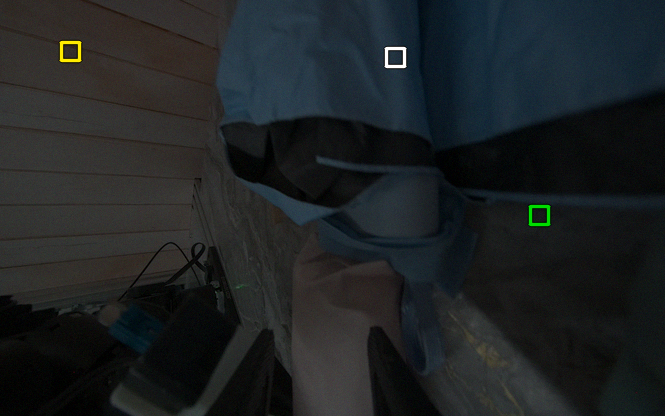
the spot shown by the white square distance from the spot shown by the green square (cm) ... 7
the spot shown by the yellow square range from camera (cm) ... 33
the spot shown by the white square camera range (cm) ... 7
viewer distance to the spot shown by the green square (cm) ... 9
